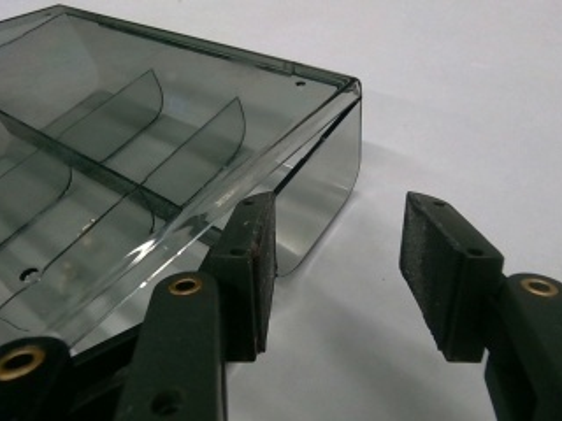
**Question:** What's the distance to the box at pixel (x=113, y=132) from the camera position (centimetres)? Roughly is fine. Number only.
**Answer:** 21

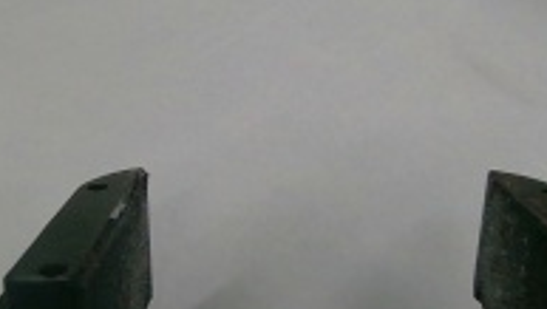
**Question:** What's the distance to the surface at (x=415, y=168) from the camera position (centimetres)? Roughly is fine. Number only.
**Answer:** 18

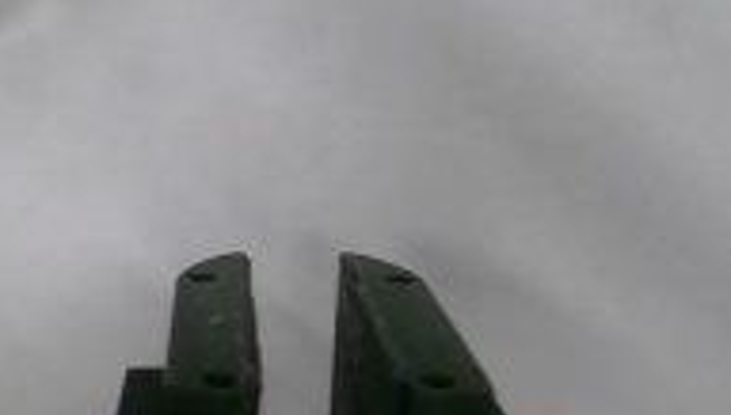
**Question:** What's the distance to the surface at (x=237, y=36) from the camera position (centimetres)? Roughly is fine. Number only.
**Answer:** 13

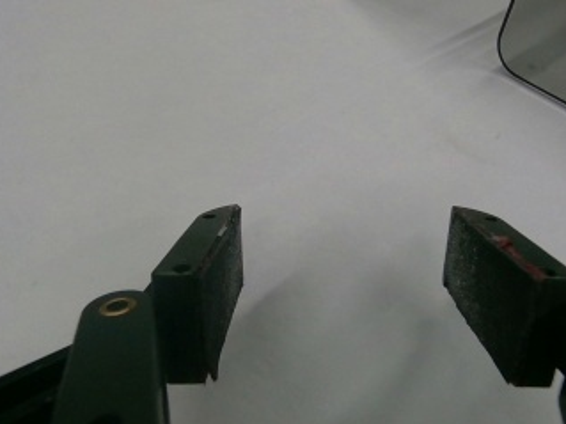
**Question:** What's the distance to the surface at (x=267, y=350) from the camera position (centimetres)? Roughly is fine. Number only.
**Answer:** 13

